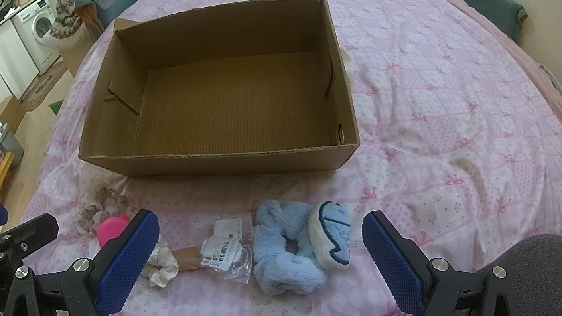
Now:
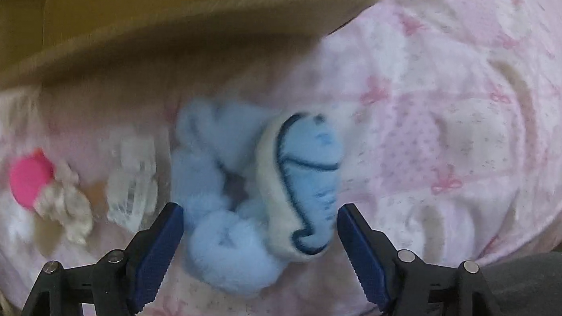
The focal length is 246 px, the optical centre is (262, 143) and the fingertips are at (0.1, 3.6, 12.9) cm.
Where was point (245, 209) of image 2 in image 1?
[300, 254]
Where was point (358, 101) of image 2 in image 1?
[358, 202]
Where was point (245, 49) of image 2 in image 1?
[291, 177]
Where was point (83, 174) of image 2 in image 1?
[172, 243]
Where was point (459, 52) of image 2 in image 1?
[423, 162]
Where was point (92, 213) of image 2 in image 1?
[178, 265]
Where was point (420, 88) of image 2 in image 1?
[396, 190]
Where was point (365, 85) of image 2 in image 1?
[362, 192]
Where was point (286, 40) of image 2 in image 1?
[315, 172]
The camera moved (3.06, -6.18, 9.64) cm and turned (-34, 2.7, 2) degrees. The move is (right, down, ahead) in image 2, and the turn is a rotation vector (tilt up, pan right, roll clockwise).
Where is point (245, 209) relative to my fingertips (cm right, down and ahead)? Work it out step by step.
In image 1: (300, 254)
Lens distortion: too large to triangulate
Depth by eye: about 11.0 cm
Right of the camera = (x - centre x) * depth / focal length = (245 - 262) * 11.0 / 246 = -0.8 cm
Down from the camera = (y - centre y) * depth / focal length = (209 - 143) * 11.0 / 246 = 3.0 cm
From the fingertips = (right, down, depth) - fingertips = (-0.8, 3.0, 11.0) - (0.1, 3.6, 12.9) = (-0.9, -0.6, -1.9) cm
If I closed now, would that point be between the fingertips? maybe
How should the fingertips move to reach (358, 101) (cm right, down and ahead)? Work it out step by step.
In image 1: (358, 202)
Lens distortion: too large to triangulate
Depth by eye: about 13.6 cm
Right of the camera: about 5.7 cm
Down from the camera: about -2.5 cm
From the fingertips = (right, down, depth) - fingertips = (5.7, -2.5, 13.6) - (0.1, 3.6, 12.9) = (5.6, -6.1, 0.7) cm
If I closed now, would that point be between the fingertips? no
